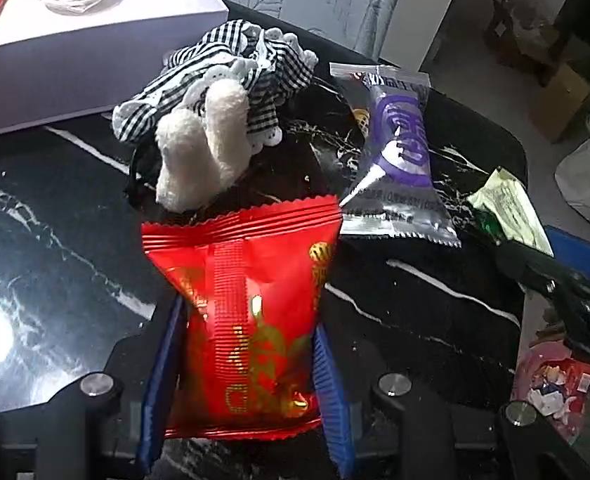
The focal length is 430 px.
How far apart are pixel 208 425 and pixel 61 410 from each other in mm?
47

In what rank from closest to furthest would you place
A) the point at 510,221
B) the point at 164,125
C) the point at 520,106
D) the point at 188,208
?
the point at 164,125
the point at 188,208
the point at 510,221
the point at 520,106

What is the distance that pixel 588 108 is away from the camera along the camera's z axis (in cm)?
164.7

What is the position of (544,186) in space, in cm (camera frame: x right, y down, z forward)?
(102.4, -18.5, 153.8)

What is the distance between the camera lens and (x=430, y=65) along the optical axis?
1770mm

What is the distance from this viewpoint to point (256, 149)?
22.2 centimetres

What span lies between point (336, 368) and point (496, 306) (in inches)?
6.54

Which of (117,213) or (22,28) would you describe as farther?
(22,28)

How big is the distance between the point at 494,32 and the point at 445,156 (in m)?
2.36

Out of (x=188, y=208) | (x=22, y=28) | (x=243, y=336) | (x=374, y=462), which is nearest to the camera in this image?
(x=374, y=462)

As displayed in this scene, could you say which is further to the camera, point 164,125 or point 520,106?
point 520,106

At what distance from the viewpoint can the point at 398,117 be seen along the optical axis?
0.21 metres

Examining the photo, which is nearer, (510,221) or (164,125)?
(164,125)

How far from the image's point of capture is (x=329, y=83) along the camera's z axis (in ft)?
0.95

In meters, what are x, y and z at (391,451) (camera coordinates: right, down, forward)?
(0.019, 0.039, 0.071)

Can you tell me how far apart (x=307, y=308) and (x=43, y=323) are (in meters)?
0.12

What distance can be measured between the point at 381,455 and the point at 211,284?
56 millimetres

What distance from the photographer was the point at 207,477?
0.468 ft

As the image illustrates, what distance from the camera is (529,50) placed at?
1.96 meters

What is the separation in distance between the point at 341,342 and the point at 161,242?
5.3 centimetres

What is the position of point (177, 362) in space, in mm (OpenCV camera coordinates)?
(-27, 30, 98)

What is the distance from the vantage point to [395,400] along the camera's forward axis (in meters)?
0.08

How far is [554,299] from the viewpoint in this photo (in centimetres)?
16.7
